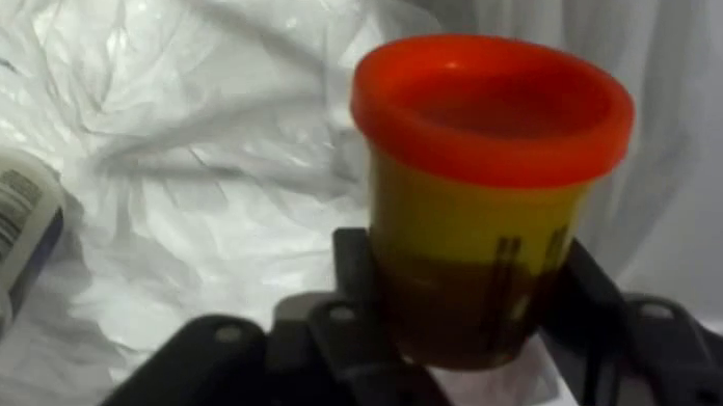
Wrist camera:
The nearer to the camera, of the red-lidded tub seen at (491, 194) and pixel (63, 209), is the red-lidded tub seen at (491, 194).
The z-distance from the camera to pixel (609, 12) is 7.7in.
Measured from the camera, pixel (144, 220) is 10.7in away.
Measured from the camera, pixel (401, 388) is 3.9in away.
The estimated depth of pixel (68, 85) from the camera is 9.3in.
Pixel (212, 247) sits 11.0in from the camera.
